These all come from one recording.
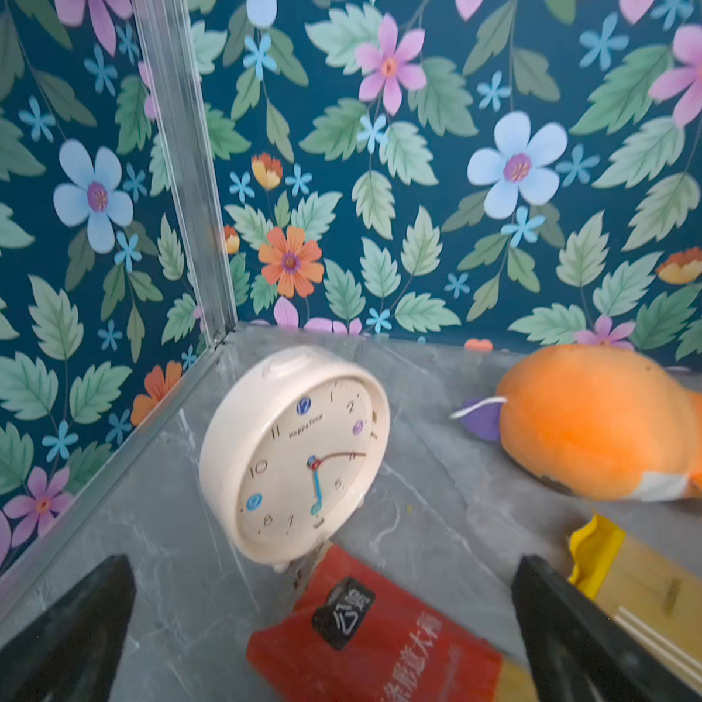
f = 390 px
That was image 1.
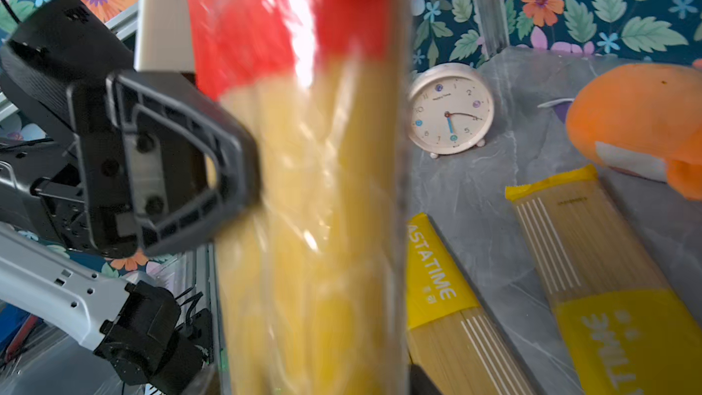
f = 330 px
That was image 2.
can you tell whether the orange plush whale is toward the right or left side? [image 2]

right

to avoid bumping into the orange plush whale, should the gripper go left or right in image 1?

left

